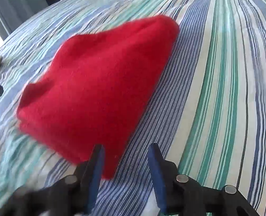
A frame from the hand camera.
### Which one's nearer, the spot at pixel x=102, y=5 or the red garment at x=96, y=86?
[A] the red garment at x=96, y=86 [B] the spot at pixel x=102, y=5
A

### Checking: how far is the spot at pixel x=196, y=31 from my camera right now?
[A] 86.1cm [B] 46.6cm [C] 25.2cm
C

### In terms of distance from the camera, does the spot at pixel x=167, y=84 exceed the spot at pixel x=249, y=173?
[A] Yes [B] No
A

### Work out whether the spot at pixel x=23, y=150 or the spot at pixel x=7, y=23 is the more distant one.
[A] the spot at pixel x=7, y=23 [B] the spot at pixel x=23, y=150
A

